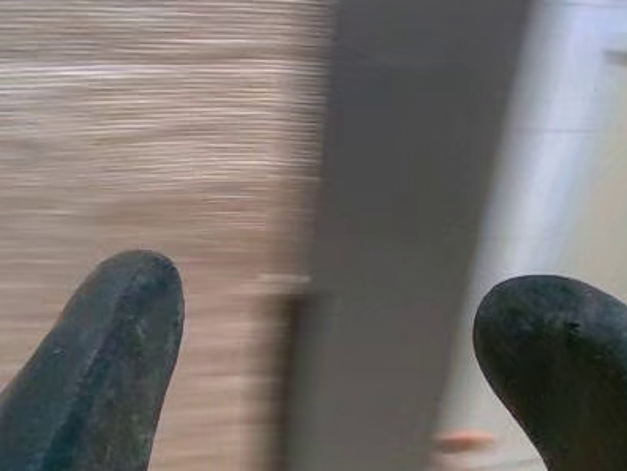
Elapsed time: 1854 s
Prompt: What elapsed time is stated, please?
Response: 1854 s

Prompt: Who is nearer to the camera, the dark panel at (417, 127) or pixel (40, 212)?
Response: pixel (40, 212)

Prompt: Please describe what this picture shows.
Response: The picture is a motion-blurred view past two dark gripper fingers, showing a brownish streaked surface on the left, a grey vertical panel in the middle and a pale area on the right.

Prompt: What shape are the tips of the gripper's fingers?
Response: Rounded

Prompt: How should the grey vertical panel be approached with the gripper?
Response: It should be approached slowly, with care taken not to strike it with the fingertips.

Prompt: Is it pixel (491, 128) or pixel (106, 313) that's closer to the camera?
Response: pixel (106, 313)

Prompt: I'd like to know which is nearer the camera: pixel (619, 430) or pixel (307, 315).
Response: pixel (619, 430)

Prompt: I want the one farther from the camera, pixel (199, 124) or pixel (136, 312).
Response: pixel (199, 124)

